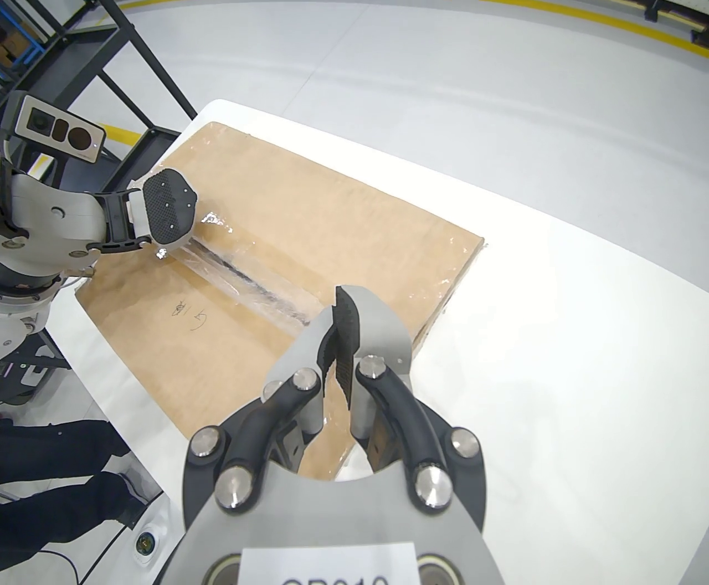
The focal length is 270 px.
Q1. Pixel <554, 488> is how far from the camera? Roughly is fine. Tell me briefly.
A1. From the viewpoint of this photo, pixel <554, 488> is 27 cm away.

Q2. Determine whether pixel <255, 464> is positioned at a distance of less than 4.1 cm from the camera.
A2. no

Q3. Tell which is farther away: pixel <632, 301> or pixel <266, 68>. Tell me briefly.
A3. Of pixel <632, 301> and pixel <266, 68>, the one farther from the camera is pixel <266, 68>.

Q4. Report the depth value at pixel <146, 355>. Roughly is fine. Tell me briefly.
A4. The estimated depth of pixel <146, 355> from the camera is 21 cm.

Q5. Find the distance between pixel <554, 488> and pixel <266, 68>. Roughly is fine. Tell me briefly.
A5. The estimated distance from pixel <266, 68> to pixel <554, 488> is 201 cm.

